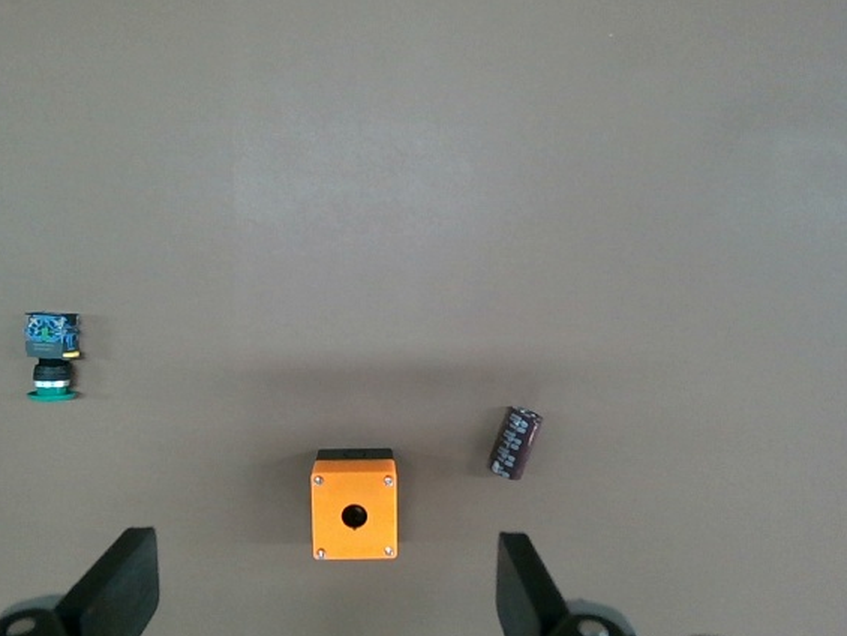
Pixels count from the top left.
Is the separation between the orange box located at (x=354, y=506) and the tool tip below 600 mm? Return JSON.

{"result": true}

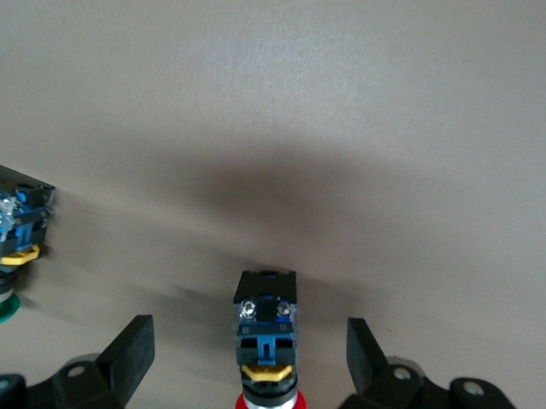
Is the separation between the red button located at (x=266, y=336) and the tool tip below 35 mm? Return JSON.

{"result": true}

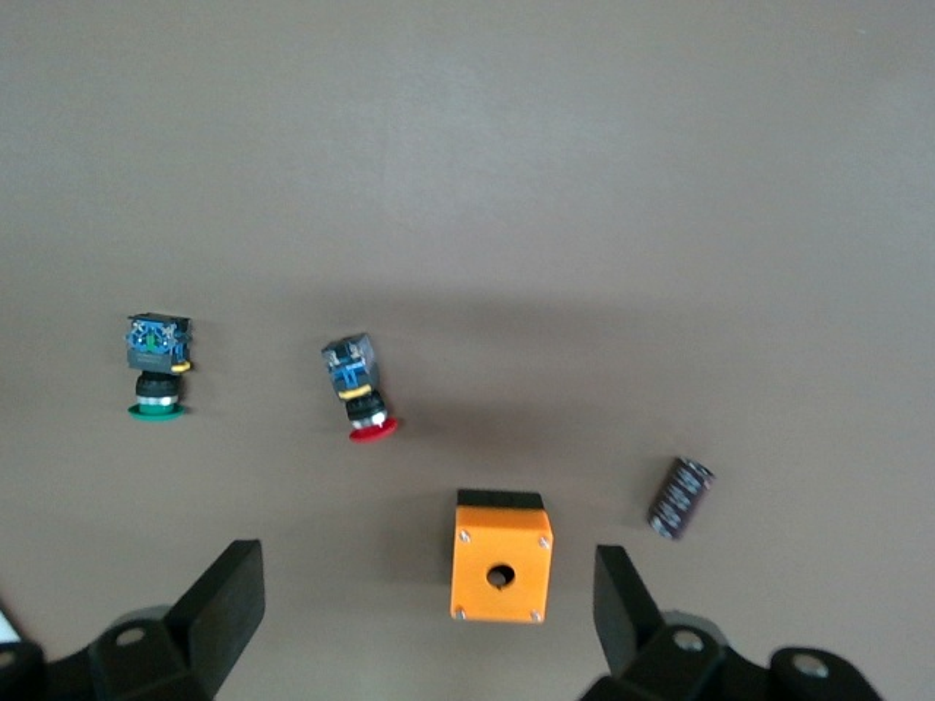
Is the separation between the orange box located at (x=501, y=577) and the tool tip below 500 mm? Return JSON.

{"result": true}

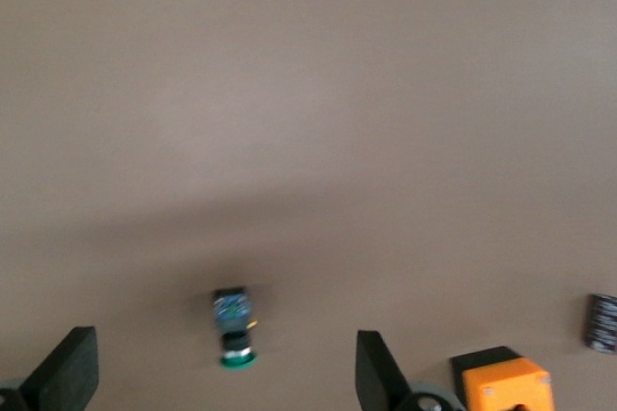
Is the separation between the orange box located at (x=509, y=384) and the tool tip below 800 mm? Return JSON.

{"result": true}

